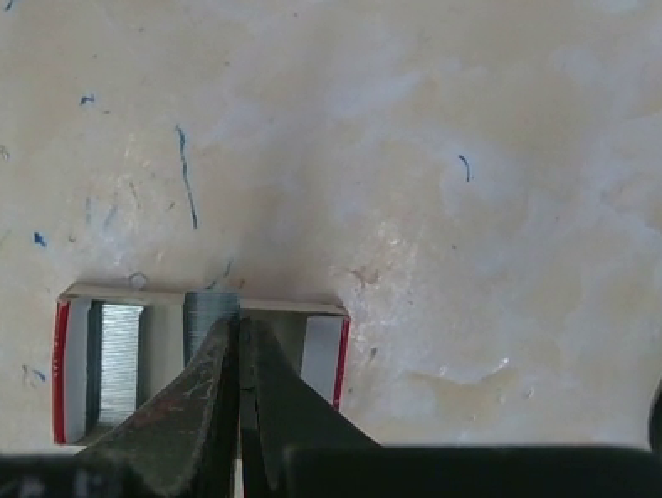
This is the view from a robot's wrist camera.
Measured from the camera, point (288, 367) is 11.1 centimeters away.
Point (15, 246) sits 15.2 centimeters from the camera.
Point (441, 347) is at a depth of 16.8 centimeters.
